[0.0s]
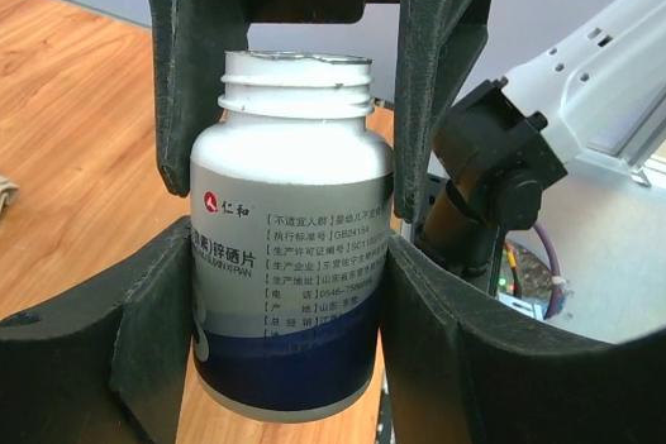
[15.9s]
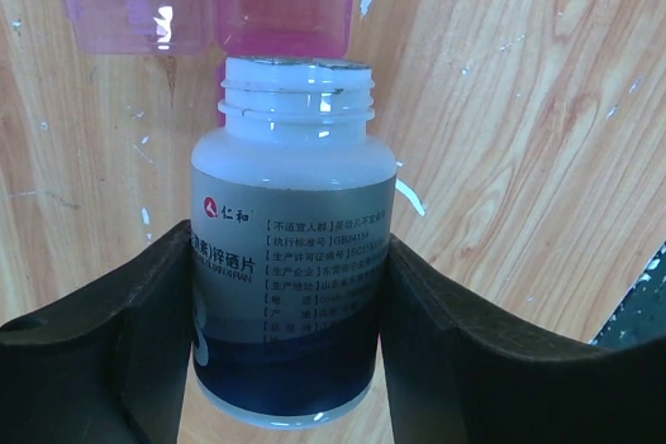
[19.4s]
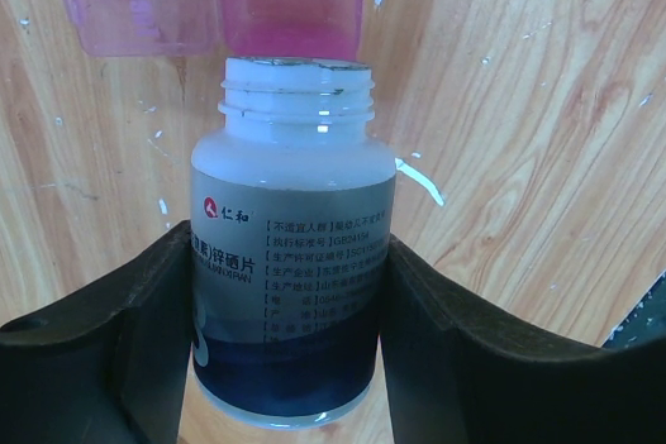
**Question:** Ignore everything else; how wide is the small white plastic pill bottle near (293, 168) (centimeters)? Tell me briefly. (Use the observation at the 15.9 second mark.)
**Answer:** Around 4.6 centimetres across.

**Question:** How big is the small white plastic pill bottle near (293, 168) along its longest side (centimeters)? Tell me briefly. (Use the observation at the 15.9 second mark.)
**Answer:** around 8.5 centimetres

